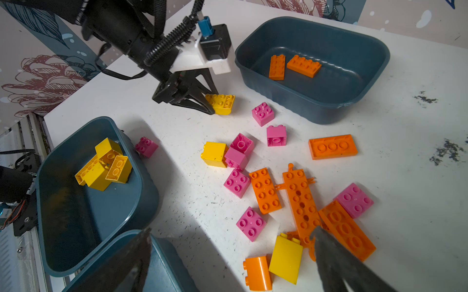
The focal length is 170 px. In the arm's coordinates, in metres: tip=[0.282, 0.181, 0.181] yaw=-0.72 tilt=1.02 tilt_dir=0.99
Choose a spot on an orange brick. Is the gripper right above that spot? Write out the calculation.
Orange brick: at (338, 146)
Going straight down, the gripper lands at: (257, 243)
Gap right in the image ≈ 0.140 m
Gap up in the image ≈ 0.121 m
Image right, in the arm's axes = (cos(yaw), sin(yaw)) = (cos(-0.72), sin(-0.72)) = (0.752, -0.659)
Image up, in the arm's axes = (-sin(yaw), cos(yaw)) = (0.659, 0.752)
Move = gap right * image right + gap up * image up = 0.140 * (0.752, -0.659) + 0.121 * (0.659, 0.752) = (0.185, -0.001) m
Target = tip + move = (0.282, 0.181) + (0.185, -0.001) = (0.467, 0.180) m
Length of the move = sqrt(0.185^2 + (-0.001)^2) = 0.185 m
Lined up (within 0.02 m)? 0.185 >= 0.02, so no
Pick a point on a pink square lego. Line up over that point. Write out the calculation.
Pink square lego: at (353, 199)
Going straight down, the gripper lands at: (257, 243)
Gap right in the image ≈ 0.133 m
Gap up in the image ≈ 0.045 m
Image right, in the arm's axes = (cos(yaw), sin(yaw)) = (cos(-0.72), sin(-0.72)) = (0.752, -0.659)
Image up, in the arm's axes = (-sin(yaw), cos(yaw)) = (0.659, 0.752)
Move = gap right * image right + gap up * image up = 0.133 * (0.752, -0.659) + 0.045 * (0.659, 0.752) = (0.130, -0.054) m
Target = tip + move = (0.282, 0.181) + (0.130, -0.054) = (0.412, 0.127) m
Length of the move = sqrt(0.130^2 + (-0.054)^2) = 0.141 m
Lined up to begin with (within 0.02 m)? 0.141 >= 0.02, so no
